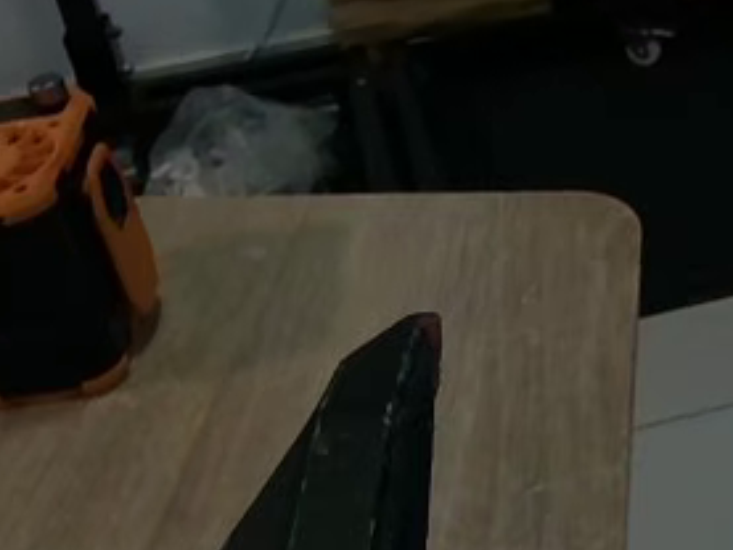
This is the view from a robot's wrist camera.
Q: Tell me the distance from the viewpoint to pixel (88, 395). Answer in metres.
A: 0.356
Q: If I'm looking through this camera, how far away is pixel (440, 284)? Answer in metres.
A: 0.366
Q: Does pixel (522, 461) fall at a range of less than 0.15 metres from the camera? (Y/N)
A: N
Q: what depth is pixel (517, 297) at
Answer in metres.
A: 0.353
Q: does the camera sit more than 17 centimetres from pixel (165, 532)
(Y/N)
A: Y
